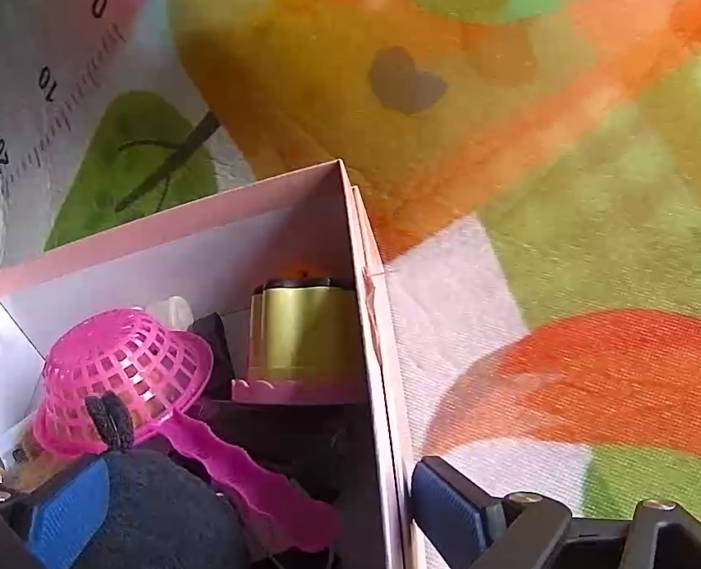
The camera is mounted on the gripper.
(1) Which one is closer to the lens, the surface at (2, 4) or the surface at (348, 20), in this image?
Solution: The surface at (348, 20).
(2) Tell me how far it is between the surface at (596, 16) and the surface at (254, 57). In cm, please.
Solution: 18.1 cm.
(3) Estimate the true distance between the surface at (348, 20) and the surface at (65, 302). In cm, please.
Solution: 19.5 cm.
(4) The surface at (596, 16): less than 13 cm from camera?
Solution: Nope.
